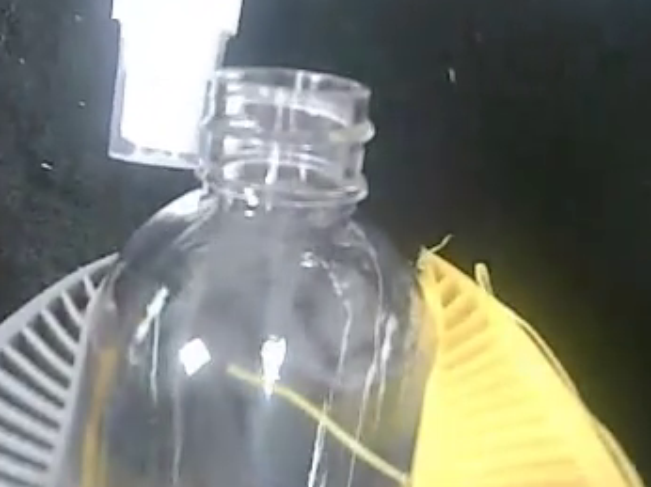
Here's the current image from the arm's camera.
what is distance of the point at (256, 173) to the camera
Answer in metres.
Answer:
Roughly 0.106 metres.
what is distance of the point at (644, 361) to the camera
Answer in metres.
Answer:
Roughly 0.168 metres.
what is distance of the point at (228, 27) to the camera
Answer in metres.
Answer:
Roughly 0.156 metres.
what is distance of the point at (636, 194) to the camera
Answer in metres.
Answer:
Roughly 0.165 metres.
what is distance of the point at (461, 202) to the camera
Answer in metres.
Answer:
Roughly 0.167 metres.
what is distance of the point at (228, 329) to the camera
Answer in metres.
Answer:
Roughly 0.100 metres.
